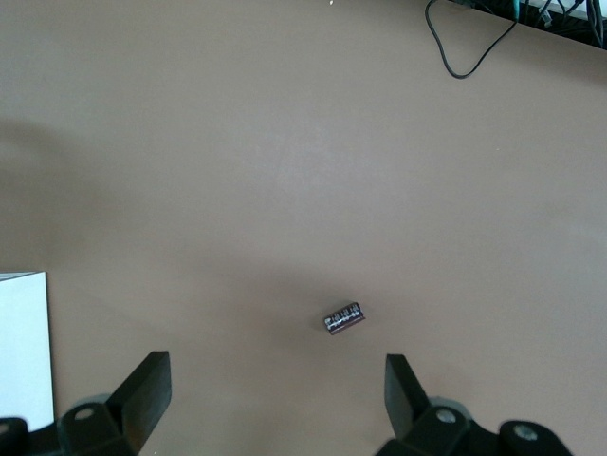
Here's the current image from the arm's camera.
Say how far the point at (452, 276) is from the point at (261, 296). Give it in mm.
Around 317 millimetres, point to point.
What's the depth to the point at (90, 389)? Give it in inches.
Looks like 24.3 inches.
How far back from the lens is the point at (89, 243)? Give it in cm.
Roughly 60.2 centimetres from the viewpoint.
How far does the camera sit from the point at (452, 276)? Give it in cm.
Roughly 60.3 centimetres from the viewpoint.
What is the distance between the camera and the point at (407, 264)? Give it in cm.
It's 60.2 centimetres away.
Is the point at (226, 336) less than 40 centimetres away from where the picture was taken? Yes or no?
no
